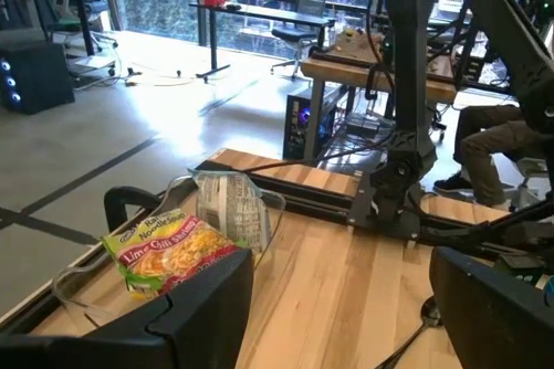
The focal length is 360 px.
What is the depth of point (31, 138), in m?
2.643
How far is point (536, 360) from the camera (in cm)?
6.4
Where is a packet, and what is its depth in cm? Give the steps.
Location: (174, 246)
Edge pixels: (121, 272), (207, 223)
Size in the image = sqrt((207 - 121)**2 + (272 - 223)**2) = 99 px
Physical size ~ 11.5 cm
Depth = focal length * physical size / size in the image = 360 * 11.5 / 99 = 41.8 cm
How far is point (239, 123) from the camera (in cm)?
330.4
